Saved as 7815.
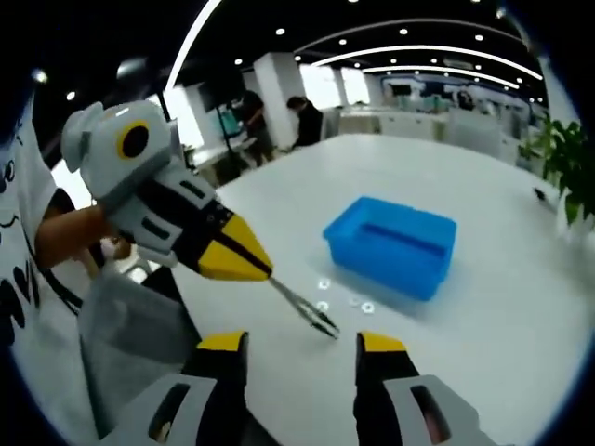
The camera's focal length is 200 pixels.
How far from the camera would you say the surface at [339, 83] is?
4397mm
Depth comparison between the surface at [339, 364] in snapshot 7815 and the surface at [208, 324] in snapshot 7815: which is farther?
the surface at [208, 324] in snapshot 7815
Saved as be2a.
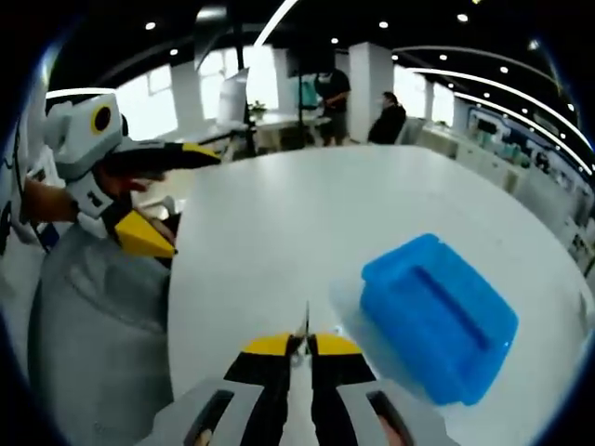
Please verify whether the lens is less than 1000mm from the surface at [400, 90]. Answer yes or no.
no
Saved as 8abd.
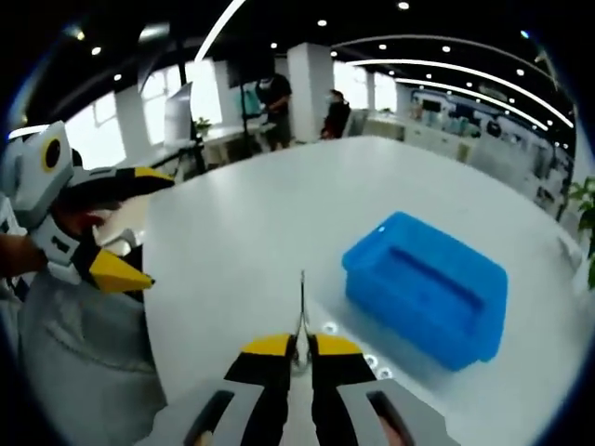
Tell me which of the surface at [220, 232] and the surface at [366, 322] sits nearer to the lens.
the surface at [366, 322]
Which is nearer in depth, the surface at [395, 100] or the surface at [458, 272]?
the surface at [458, 272]
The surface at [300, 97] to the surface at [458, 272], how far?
4373mm
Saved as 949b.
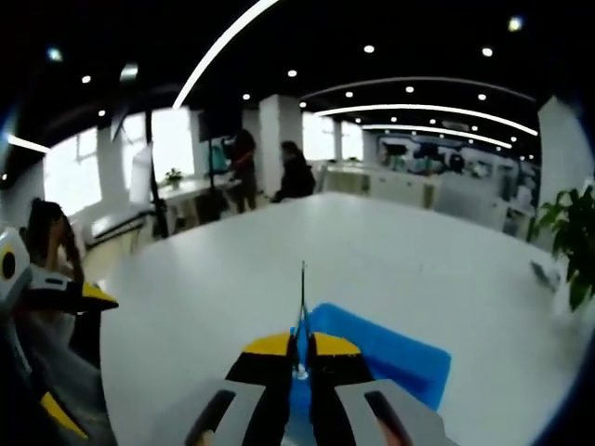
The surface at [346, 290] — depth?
334mm
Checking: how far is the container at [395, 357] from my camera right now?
171mm
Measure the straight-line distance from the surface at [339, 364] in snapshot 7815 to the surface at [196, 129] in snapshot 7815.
4836mm
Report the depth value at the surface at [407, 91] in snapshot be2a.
3402mm
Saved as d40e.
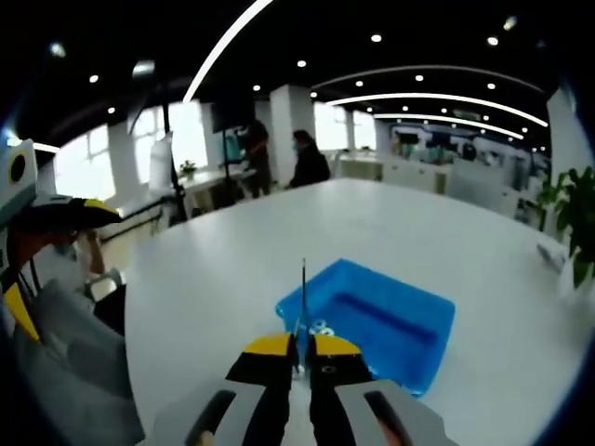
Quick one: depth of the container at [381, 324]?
217mm
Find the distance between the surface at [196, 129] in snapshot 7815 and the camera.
3515mm
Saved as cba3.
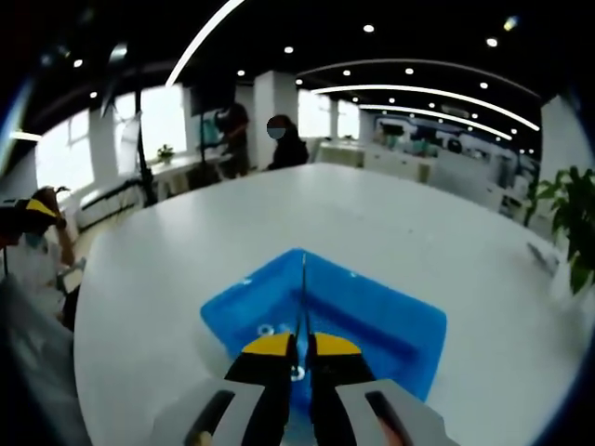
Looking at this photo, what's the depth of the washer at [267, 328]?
178mm
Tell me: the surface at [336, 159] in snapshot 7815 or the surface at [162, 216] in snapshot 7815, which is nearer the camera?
the surface at [162, 216] in snapshot 7815
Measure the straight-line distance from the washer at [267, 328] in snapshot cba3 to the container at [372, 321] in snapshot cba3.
103mm
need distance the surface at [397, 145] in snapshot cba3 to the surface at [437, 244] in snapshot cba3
5098mm
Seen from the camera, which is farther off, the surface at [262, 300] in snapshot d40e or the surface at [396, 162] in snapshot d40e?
the surface at [396, 162] in snapshot d40e
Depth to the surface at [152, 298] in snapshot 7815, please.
243mm
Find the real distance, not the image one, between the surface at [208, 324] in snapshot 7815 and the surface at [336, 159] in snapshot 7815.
672mm
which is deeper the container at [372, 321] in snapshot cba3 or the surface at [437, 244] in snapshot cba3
the surface at [437, 244] in snapshot cba3
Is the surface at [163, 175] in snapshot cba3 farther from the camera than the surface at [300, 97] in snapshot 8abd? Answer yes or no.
no
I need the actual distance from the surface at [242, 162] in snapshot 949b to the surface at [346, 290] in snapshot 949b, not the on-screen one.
2328mm
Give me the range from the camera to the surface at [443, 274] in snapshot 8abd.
195mm
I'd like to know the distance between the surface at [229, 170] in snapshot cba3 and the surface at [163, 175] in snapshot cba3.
836mm
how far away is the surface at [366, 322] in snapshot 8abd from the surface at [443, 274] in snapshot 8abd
120mm
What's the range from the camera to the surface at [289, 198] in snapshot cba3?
531mm
